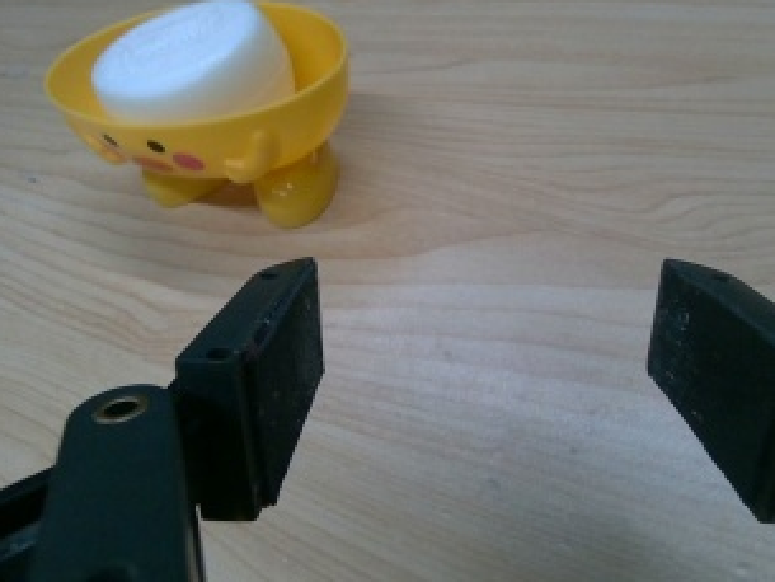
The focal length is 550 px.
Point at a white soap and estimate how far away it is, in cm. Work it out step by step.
Location: (196, 67)
Edges: (94, 87), (281, 41)
Size in pixels = sqrt((281 - 94)**2 + (87 - 41)**2) = 193 px
Real size ~ 6.3 cm
Distance from the camera = focal length * real size / size in pixels = 550 * 6.3 / 193 = 18.0 cm
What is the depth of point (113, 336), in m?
0.20
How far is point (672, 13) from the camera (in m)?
0.26
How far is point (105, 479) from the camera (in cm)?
5.5
